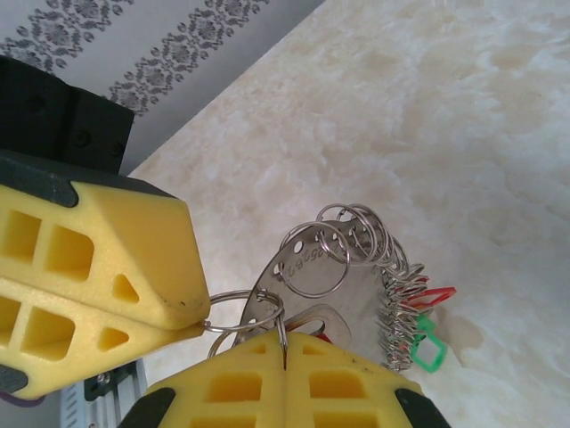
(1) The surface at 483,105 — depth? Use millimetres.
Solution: 334 mm from the camera.
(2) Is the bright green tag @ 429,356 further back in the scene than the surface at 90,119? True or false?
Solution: True
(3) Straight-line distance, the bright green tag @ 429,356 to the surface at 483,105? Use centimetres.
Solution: Just about 23.9 cm.
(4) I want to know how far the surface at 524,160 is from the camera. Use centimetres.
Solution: It's about 28.9 cm away.
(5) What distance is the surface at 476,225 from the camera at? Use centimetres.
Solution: About 28.3 cm.
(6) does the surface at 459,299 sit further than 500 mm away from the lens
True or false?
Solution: False
